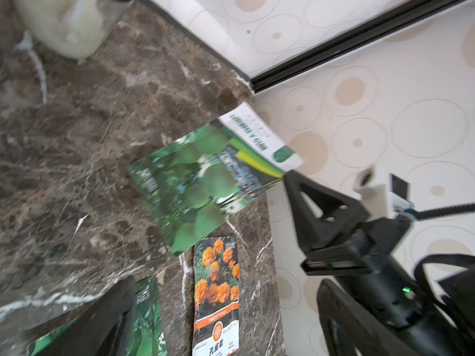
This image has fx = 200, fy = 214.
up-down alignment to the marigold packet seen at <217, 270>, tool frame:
down 184 millimetres
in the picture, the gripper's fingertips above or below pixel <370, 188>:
below
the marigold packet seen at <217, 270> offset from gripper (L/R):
left 10 millimetres
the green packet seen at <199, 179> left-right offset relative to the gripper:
left 27 millimetres
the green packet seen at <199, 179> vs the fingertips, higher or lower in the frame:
higher
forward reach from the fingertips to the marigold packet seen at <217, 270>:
164 millimetres
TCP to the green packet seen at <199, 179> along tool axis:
138 millimetres
